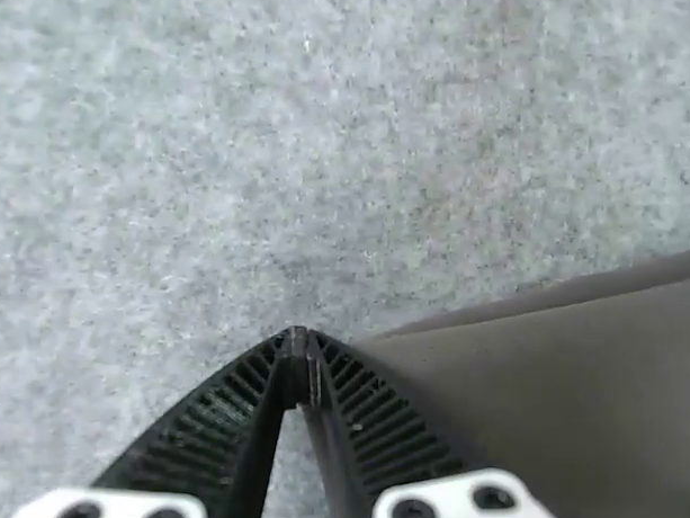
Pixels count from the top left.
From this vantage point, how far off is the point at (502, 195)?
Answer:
About 5.6 inches
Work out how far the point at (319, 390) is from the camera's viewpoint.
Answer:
About 4.5 inches
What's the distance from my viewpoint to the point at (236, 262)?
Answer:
About 5.2 inches
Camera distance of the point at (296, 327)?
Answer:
About 5.1 inches
